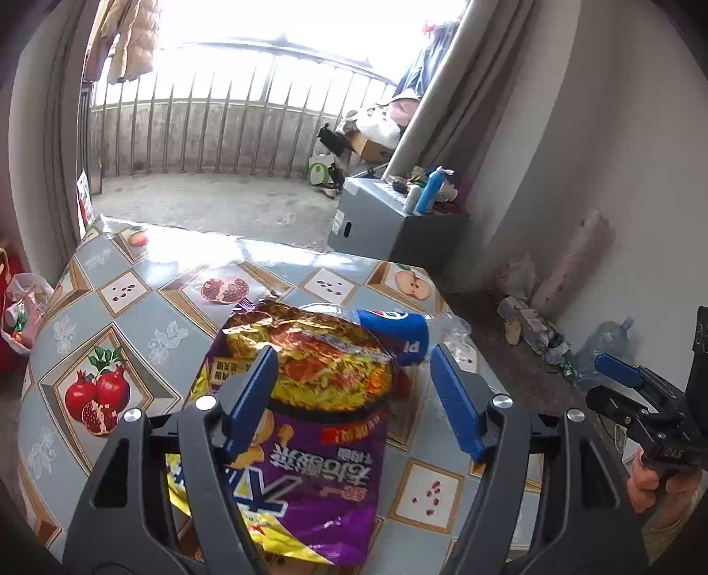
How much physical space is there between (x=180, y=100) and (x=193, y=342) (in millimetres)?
2076

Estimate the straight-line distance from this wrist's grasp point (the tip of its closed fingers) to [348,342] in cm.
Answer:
10.4

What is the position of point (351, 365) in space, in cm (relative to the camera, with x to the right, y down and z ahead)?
(-0.5, 6.9, 21.8)

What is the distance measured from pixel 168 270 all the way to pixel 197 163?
1.949 metres

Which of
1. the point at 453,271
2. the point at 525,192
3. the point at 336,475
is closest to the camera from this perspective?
the point at 336,475

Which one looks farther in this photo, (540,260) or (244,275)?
(540,260)

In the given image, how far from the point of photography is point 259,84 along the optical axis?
4.973 ft

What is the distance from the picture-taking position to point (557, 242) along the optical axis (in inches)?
53.47

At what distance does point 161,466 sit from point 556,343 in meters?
1.685

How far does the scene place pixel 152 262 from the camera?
0.307 meters

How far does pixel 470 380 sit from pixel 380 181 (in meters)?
1.218

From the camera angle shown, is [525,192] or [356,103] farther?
[356,103]

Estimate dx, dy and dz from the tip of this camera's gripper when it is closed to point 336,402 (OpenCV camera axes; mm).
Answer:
(-15, 58, 63)

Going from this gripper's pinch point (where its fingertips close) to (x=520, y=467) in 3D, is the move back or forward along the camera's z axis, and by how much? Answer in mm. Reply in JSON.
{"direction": "back", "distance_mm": 85}

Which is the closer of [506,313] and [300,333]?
[300,333]

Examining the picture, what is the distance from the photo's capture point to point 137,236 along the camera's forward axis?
0.337 metres

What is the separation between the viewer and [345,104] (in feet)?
6.101

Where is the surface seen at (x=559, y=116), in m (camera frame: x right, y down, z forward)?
(0.998, -0.814, 0.866)

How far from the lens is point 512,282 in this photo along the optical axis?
140.5 cm

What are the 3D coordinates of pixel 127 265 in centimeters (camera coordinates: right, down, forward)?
(-32.7, -2.3, 28.4)

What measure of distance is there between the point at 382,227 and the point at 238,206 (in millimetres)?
982

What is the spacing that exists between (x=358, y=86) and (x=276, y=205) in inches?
47.90

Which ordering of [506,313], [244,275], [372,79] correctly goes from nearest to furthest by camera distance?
1. [244,275]
2. [506,313]
3. [372,79]

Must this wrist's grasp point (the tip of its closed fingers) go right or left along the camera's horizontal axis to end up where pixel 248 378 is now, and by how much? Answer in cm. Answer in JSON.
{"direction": "left", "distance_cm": 3.8}

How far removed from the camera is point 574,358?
1157 mm

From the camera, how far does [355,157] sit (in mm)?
1600

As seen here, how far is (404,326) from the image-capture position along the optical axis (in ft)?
0.888
